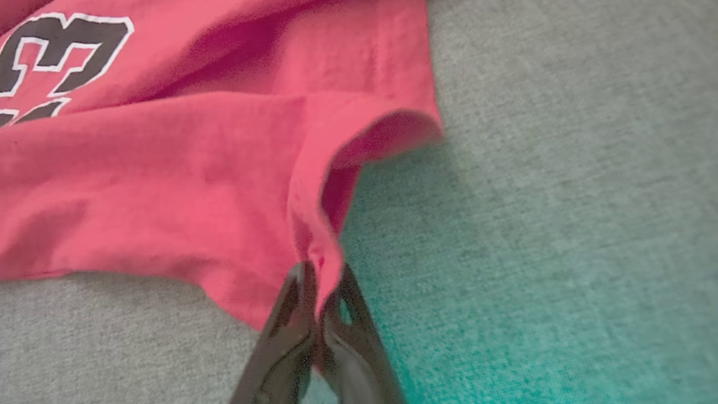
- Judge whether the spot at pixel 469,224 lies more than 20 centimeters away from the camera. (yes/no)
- no
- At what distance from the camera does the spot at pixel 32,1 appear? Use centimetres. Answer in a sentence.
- It's 19.8 centimeters away.
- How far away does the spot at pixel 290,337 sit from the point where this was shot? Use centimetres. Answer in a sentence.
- It's roughly 7.5 centimeters from the lens.
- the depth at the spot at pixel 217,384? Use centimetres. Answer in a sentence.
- It's about 9.6 centimeters away.
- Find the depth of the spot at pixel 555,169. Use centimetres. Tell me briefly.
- 10.8 centimeters or so.
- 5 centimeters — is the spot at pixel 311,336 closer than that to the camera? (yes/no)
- no
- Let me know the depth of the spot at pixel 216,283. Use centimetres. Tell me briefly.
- Somewhere near 10.4 centimeters.
